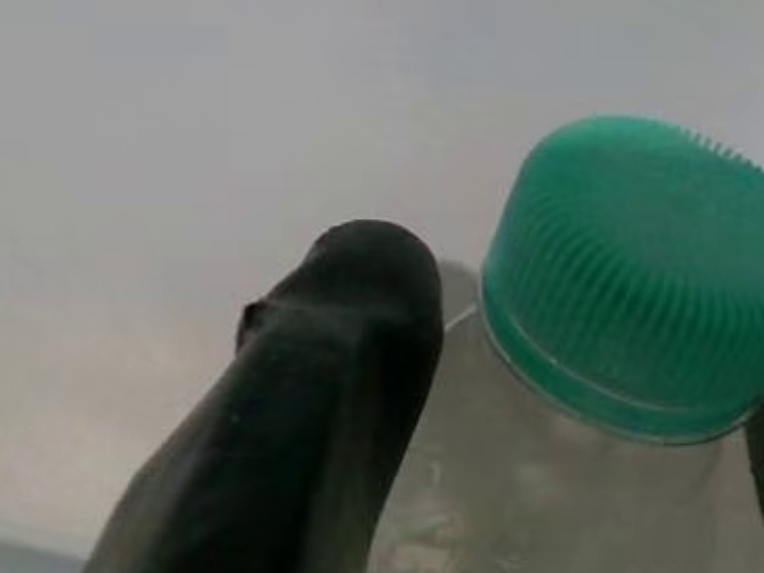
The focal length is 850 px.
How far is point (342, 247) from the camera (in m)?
0.085
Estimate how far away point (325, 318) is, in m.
0.071
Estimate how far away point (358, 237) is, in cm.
8.5
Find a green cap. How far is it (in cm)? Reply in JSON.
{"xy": [656, 274], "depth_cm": 7.4}
